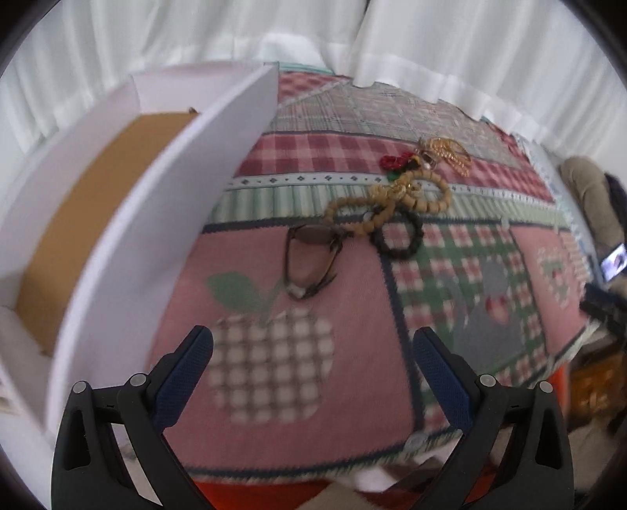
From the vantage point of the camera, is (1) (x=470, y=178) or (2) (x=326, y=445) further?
(1) (x=470, y=178)

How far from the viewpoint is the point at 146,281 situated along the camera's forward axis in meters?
0.16

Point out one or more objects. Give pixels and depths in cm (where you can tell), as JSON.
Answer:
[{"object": "phone", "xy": [615, 265]}, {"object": "patchwork cloth", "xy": [282, 376], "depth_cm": 17.6}, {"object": "gold chain", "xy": [447, 151]}, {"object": "brown watch", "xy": [309, 258], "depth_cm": 23.1}, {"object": "red ornament", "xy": [394, 162], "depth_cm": 30.7}, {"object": "black bead bracelet", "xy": [398, 239]}]

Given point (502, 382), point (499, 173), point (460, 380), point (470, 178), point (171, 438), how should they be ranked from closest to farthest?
point (460, 380), point (171, 438), point (502, 382), point (470, 178), point (499, 173)

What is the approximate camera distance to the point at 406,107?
0.42 metres

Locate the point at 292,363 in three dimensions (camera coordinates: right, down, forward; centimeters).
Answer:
(-1.5, 8.4, 18.3)

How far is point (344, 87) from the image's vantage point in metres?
0.43

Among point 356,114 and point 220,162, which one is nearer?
point 220,162

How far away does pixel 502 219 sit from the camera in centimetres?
29.7

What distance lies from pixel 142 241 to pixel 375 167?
287 millimetres

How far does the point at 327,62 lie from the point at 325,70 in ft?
0.08

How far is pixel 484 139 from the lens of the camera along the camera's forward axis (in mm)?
430

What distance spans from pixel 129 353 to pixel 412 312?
0.25m

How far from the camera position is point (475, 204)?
30.1 cm

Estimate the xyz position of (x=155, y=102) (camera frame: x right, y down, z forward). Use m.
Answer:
(-0.300, -0.303, 0.319)

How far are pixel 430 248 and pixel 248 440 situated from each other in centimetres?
26.3

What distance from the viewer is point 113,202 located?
0.23m

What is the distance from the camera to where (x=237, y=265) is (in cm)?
21.9
